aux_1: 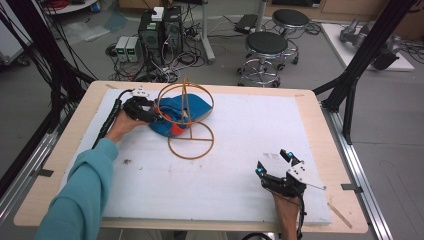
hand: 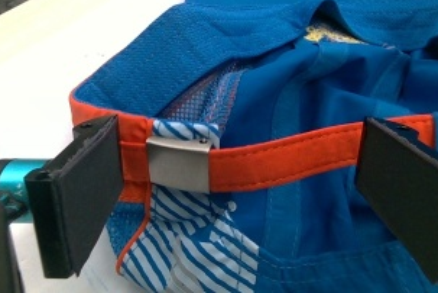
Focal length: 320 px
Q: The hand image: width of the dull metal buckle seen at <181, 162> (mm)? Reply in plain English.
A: About 18 millimetres across.
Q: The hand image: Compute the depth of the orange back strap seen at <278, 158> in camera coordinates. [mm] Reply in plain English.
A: I'd estimate 95 millimetres.
